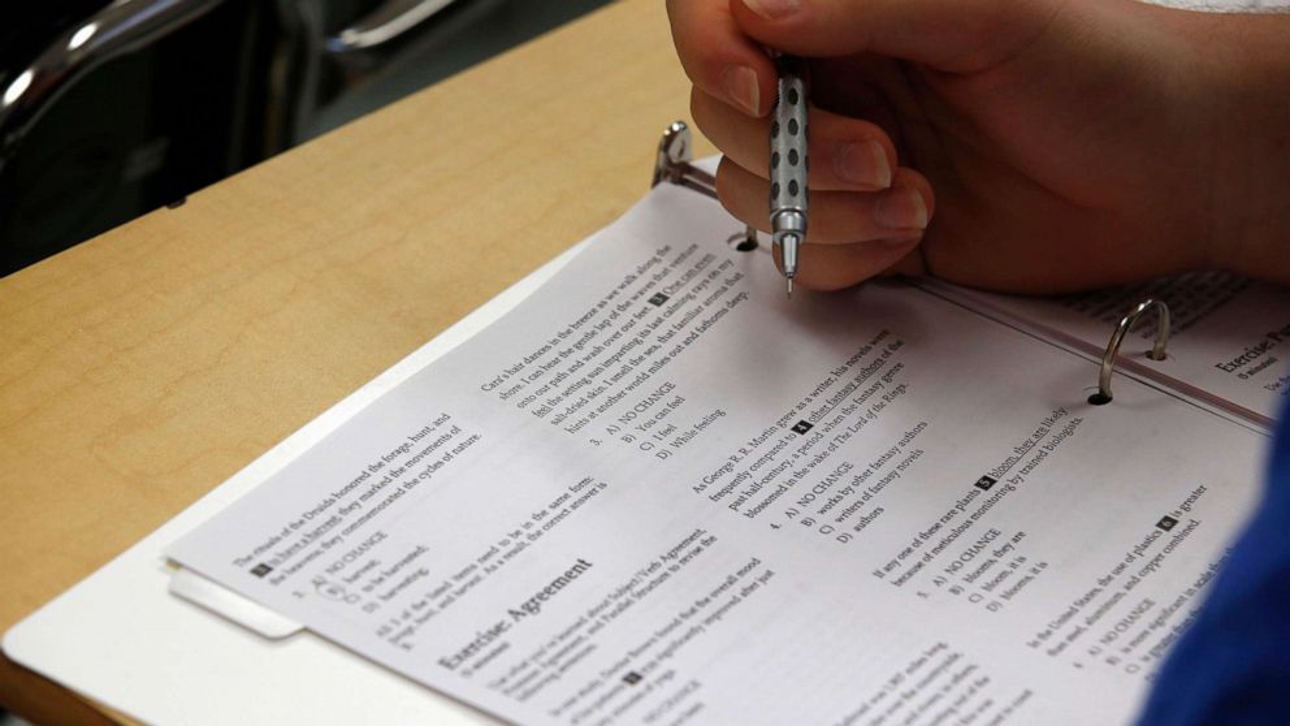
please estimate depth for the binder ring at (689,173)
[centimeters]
56.7

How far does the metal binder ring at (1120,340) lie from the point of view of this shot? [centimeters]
50.1

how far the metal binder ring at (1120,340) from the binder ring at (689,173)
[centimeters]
12.4

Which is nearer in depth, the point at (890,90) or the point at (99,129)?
point at (890,90)

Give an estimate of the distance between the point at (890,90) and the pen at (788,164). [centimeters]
6.0

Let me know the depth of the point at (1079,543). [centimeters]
46.2

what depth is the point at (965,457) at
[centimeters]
48.5

